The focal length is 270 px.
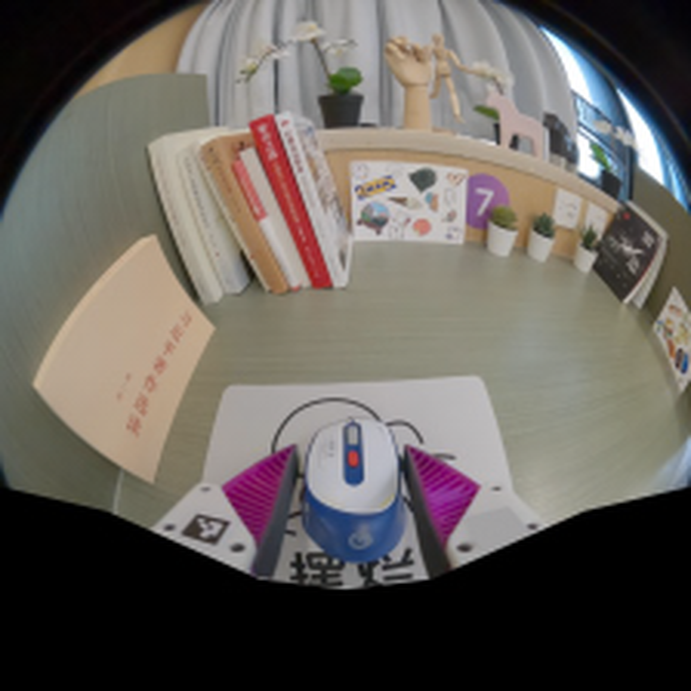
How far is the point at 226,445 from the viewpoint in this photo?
0.685ft

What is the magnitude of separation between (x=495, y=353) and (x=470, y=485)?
0.205m

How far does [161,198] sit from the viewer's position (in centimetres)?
23.9

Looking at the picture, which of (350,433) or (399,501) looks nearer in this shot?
(399,501)

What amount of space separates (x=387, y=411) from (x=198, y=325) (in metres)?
0.237

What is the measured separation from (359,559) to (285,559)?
5.6cm

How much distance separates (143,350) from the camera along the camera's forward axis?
0.204 m

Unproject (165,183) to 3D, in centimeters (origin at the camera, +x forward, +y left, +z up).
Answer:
(22.2, 21.9, 19.5)

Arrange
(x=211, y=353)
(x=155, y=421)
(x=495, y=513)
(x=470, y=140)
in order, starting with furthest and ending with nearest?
(x=470, y=140)
(x=211, y=353)
(x=155, y=421)
(x=495, y=513)

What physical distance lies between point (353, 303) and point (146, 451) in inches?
11.41

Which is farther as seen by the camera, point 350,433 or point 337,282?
point 337,282

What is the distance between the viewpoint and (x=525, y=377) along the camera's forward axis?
239 mm

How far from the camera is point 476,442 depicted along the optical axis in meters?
0.198

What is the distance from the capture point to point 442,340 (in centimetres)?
28.3

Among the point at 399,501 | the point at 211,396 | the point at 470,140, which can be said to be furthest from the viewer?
the point at 470,140

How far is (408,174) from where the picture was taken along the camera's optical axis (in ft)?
1.259

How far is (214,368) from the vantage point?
0.273 metres

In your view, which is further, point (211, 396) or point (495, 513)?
point (211, 396)

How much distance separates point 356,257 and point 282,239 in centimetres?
14.8

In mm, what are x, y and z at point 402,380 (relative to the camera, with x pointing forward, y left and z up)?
(249, -53, -34)

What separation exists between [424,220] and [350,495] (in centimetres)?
44.8

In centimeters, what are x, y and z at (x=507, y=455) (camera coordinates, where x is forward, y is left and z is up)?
(18.6, -13.8, -9.4)

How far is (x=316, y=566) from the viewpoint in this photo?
138mm
